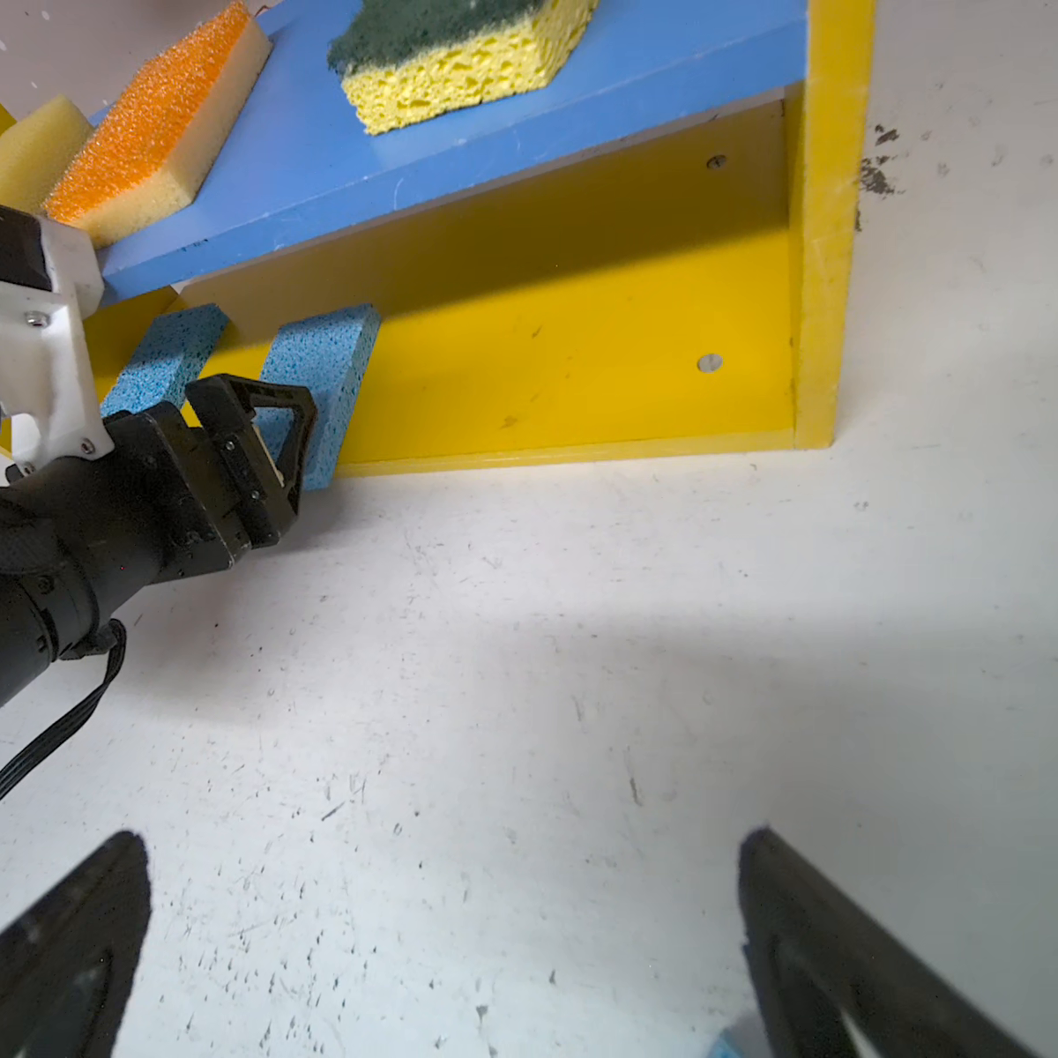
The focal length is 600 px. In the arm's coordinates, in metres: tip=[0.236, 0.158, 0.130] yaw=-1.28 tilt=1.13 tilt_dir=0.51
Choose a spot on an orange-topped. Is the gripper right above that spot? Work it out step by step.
Orange-topped: pixel (137, 170)
Going straight down, the gripper lands at: (610, 920)
Gap right in the image ≈ -0.112 m
Gap up in the image ≈ 0.220 m
Image right, in the arm's axes = (cos(yaw), sin(yaw)) = (cos(-1.28), sin(-1.28)) = (0.287, -0.958)
Image up, in the arm's axes = (-sin(yaw), cos(yaw)) = (0.958, 0.287)
Move = gap right × image right + gap up × image up = -0.112 × (0.287, -0.958) + 0.220 × (0.958, 0.287) = (0.179, 0.170) m
Target = tip + move = (0.236, 0.158) + (0.179, 0.170) = (0.415, 0.328) m
Distance to move = √(0.179² + 0.170²) = 0.247 m
Lined up (within 0.02 m)? 0.247 ≥ 0.02, so no
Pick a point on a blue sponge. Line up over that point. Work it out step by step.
Blue sponge: pixel (178, 343)
Going straight down, the gripper lands at: (610, 920)
Gap right in the image ≈ -0.265 m
Gap up in the image ≈ 0.350 m
Image right, in the arm's axes = (cos(yaw), sin(yaw)) = (cos(-1.28), sin(-1.28)) = (0.287, -0.958)
Image up, in the arm's axes = (-sin(yaw), cos(yaw)) = (0.958, 0.287)
Move = gap right × image right + gap up × image up = -0.265 × (0.287, -0.958) + 0.350 × (0.958, 0.287) = (0.259, 0.354) m
Target = tip + move = (0.236, 0.158) + (0.259, 0.354) = (0.495, 0.512) m
Distance to move = √(0.259² + 0.354²) = 0.439 m
Lined up to begin with (within 0.02 m)? 0.439 ≥ 0.02, so no
